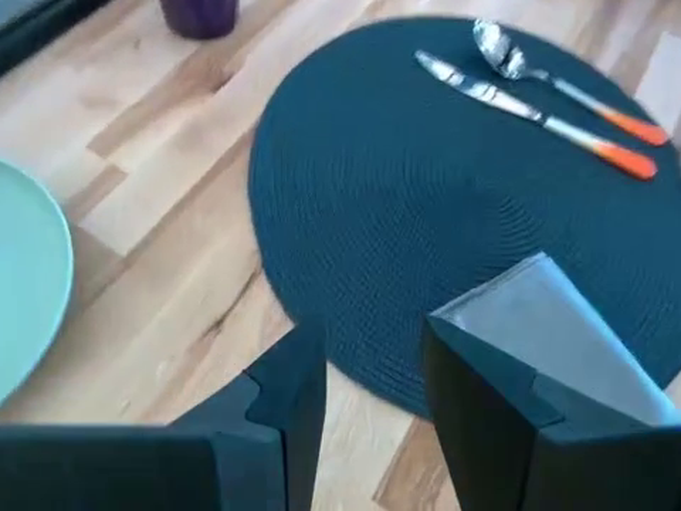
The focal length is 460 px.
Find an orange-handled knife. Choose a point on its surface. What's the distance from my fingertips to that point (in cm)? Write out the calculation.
Where the fingertips would meet: pixel (381, 340), depth ≈ 11.0 cm
Orange-handled knife: pixel (478, 90), depth ≈ 42.7 cm
Forward = object depth − fingertip depth = 42.7 − 11.0 = 31.7 cm
Right of the fingertips ≈ 12.1 cm
Down from the fingertips ≈ -17.7 cm
Straight-line distance = √(forward² + right² + down²) = √(31.7² + 12.1² + (-17.7)²) = 38.3 cm
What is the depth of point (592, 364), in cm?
30.7
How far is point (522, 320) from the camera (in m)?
0.32
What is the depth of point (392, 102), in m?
0.41
